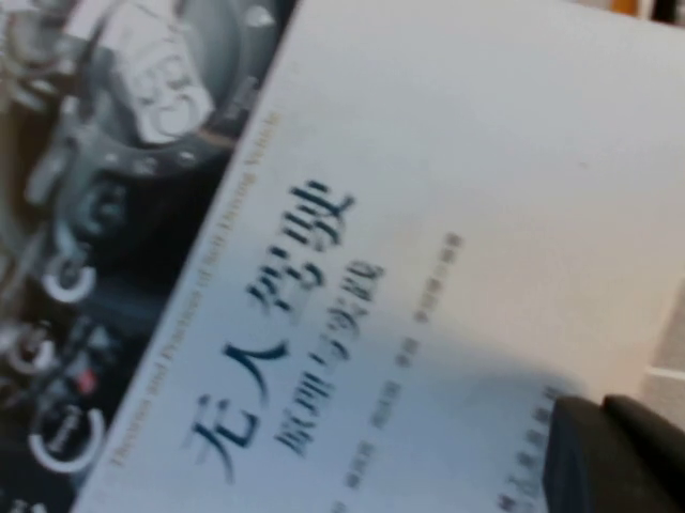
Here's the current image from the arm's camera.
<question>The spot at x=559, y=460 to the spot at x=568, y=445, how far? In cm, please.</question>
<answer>0.8 cm</answer>
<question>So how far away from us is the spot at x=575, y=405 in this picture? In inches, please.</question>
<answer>4.3 in</answer>
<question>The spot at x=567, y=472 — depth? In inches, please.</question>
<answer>4.1 in</answer>
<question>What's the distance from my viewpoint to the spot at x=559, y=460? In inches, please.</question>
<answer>4.4 in</answer>
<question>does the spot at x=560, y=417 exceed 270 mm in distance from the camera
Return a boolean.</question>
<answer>false</answer>
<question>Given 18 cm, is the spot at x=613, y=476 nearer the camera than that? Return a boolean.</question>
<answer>true</answer>
